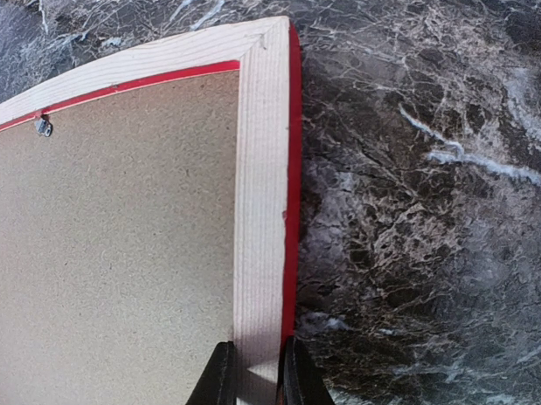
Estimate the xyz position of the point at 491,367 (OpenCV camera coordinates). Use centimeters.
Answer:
(8.6, 6.3, 8.1)

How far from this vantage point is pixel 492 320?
8.2 centimetres

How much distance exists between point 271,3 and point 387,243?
0.337 feet

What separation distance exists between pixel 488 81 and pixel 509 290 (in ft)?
0.244

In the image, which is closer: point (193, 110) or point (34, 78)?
point (193, 110)

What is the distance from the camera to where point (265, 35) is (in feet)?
0.296

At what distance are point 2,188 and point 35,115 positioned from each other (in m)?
0.065

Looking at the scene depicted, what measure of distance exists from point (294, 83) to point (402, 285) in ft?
0.251

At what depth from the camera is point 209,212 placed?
0.107 m

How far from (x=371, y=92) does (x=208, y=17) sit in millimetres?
77

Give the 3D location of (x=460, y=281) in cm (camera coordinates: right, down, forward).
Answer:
(6.5, 2.7, 8.7)

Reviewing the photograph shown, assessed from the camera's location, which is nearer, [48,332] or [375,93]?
[375,93]

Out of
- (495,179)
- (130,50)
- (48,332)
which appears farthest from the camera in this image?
(48,332)

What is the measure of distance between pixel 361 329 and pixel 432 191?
0.053 m

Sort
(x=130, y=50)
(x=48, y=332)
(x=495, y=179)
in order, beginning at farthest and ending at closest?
(x=48, y=332)
(x=130, y=50)
(x=495, y=179)

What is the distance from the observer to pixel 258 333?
9.1 centimetres

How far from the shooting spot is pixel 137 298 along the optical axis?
11.6 cm

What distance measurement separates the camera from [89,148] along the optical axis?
12.2cm

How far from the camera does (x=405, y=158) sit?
9.2 centimetres

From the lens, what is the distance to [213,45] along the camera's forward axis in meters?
0.096

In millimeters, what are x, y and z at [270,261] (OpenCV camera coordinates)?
(0, 18, 91)

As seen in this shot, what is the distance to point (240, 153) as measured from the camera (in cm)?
9.3

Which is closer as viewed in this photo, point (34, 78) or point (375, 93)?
point (375, 93)
